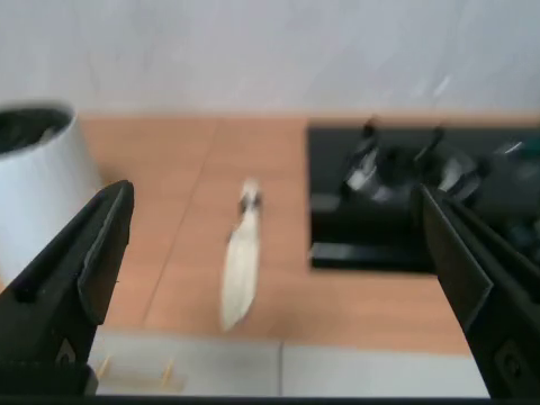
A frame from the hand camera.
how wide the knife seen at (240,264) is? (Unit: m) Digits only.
0.045
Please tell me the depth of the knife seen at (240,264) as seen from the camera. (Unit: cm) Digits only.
48.0
